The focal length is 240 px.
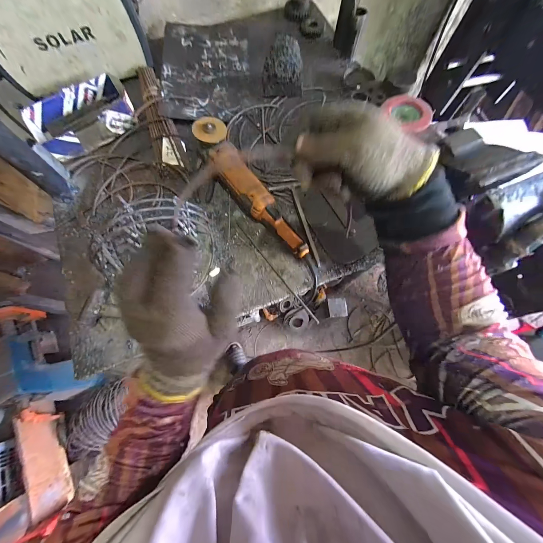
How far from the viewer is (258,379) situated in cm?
33.7

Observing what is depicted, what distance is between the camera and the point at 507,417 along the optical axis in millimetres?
180

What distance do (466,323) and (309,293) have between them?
1.049 meters

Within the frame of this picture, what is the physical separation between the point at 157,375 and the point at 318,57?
2.973ft

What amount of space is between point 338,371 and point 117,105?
865 millimetres

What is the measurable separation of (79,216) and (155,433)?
1.757ft

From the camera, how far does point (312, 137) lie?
0.224 meters

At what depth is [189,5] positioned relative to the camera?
2.461 feet

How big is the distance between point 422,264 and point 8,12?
94.0cm

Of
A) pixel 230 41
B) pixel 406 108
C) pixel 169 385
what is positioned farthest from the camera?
pixel 230 41

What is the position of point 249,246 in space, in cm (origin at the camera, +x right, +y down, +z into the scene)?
(-5.0, -5.6, 53.6)

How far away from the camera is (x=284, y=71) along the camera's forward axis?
616 mm

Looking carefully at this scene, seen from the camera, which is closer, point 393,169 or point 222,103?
point 393,169

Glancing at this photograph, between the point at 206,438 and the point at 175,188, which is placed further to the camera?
the point at 175,188

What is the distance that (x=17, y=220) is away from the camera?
1190 millimetres

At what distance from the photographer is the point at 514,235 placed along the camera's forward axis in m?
0.357

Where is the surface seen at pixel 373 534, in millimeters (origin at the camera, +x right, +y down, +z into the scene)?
(57, 147, 132)

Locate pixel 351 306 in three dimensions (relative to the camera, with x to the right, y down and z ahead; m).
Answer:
(0.454, 0.196, 1.340)

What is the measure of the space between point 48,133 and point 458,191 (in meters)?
0.946

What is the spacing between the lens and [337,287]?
1.362 metres

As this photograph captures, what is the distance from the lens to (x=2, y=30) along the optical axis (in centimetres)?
52.2

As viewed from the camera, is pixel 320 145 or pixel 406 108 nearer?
pixel 320 145

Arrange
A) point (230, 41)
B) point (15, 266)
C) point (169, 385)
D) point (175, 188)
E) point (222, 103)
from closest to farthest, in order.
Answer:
point (169, 385) → point (175, 188) → point (222, 103) → point (230, 41) → point (15, 266)
